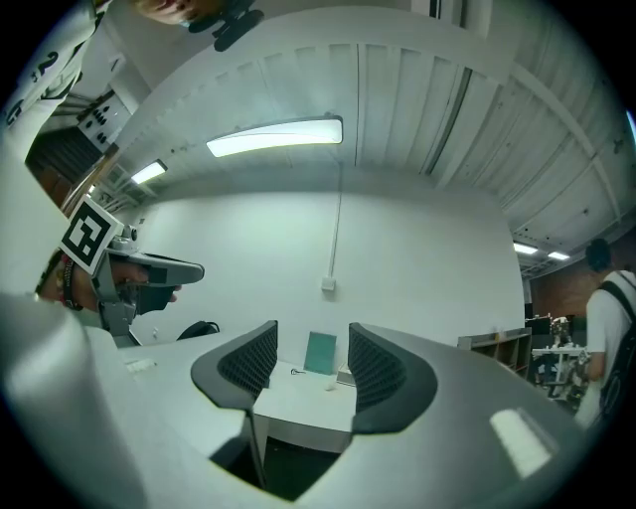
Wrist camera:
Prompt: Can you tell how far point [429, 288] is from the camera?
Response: Maybe 896 millimetres.

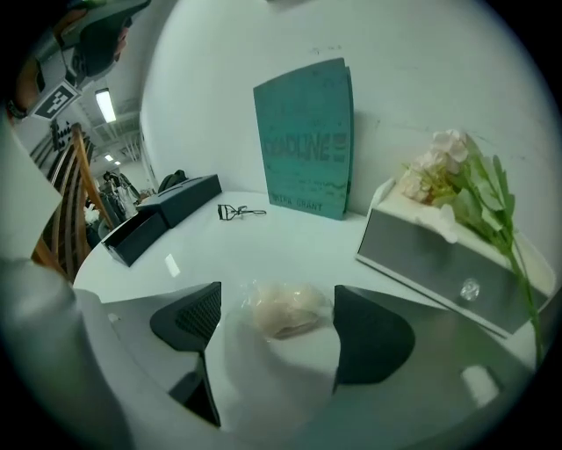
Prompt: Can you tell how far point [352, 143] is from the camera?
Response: Maybe 163 millimetres.

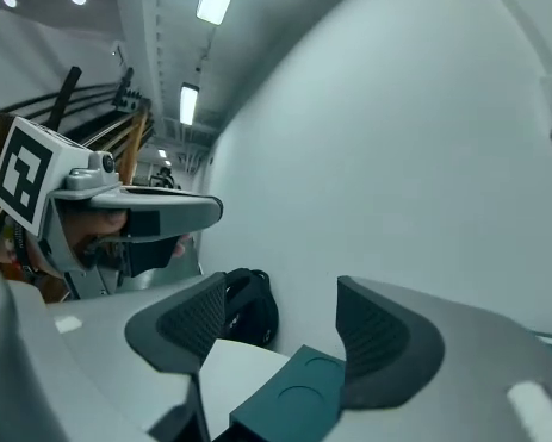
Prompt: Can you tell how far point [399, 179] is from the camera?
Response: Maybe 329 millimetres.

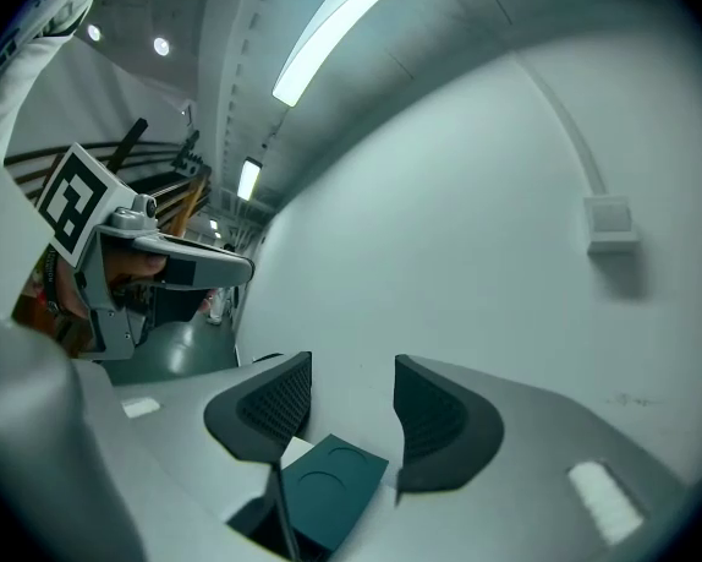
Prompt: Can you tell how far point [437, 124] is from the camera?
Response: Maybe 507 millimetres.

